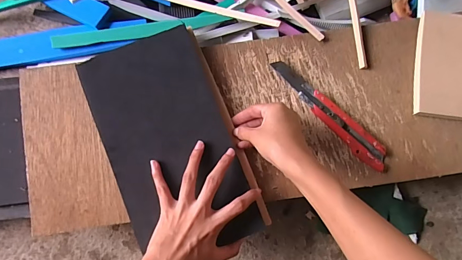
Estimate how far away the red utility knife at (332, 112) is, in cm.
44.0
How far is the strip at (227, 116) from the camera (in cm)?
43.2
